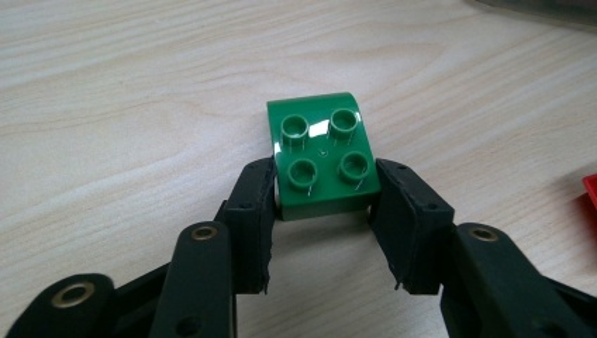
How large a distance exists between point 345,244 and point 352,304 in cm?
1.9

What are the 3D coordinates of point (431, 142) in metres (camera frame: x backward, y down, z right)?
(-0.123, -0.011, 0.054)

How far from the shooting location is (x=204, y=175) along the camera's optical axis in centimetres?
11.7

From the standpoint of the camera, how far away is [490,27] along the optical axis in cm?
15.0

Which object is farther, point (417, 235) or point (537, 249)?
point (537, 249)

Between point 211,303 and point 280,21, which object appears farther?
point 280,21

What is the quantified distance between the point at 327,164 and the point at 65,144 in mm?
108

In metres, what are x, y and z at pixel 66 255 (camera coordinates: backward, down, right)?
(-0.105, 0.030, -0.080)

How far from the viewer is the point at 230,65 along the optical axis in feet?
0.458

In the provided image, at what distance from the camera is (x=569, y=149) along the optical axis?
122 mm

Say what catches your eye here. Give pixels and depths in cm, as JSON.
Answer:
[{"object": "green brick", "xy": [323, 161], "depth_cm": 9.0}]

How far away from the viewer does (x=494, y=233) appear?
2.67 inches

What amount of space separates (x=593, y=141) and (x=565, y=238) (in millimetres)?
47

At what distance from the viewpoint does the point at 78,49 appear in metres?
0.144

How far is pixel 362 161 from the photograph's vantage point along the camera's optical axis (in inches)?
3.47

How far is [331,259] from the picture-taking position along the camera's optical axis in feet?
0.341

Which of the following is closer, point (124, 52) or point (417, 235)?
point (417, 235)

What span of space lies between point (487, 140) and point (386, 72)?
51mm
